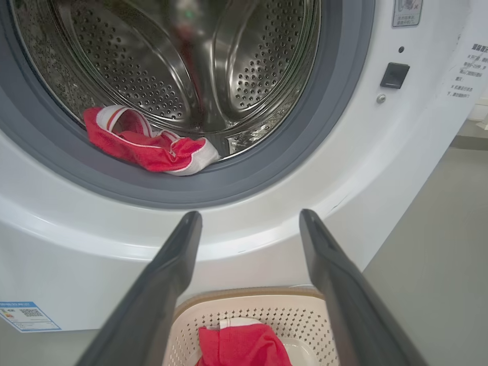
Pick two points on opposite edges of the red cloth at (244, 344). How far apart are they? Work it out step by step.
Physical size ~ 14.0 cm
Endpoints: (200, 344), (282, 344)
Size in the image = 282 - 200 = 82 px
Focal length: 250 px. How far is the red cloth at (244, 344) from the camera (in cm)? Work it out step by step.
Distance from the camera = focal length * physical size / size in the image = 250 * 14.0 / 82 = 42.7 cm
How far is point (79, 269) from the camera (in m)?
0.326
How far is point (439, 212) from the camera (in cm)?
88.0
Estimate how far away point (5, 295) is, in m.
0.341
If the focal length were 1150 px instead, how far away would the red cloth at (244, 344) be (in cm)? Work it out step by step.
Distance from the camera = focal length * physical size / size in the image = 1150 * 14.0 / 82 = 196.3 cm
